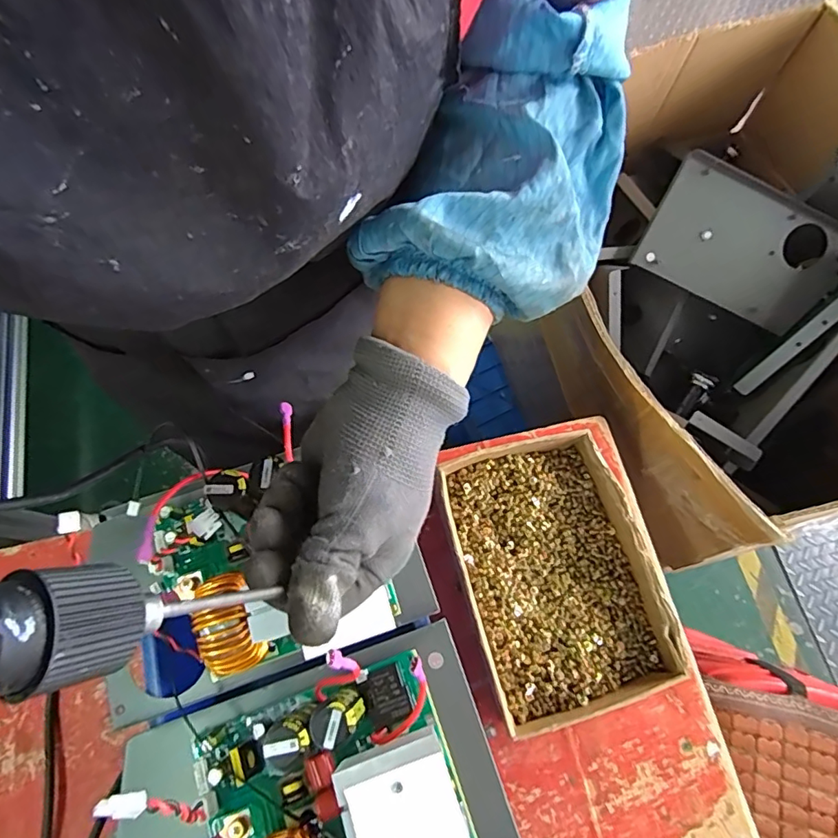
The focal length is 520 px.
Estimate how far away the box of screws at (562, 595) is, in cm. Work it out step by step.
Endpoints: (511, 445), (598, 716)
Real span ≈ 23.4 cm
Apparent span = √((598 − 511)² + (716 − 445)²) = 285 px
Depth = focal length × real span ÷ apparent span = 520 × 23.4 ÷ 285 = 42.7 cm
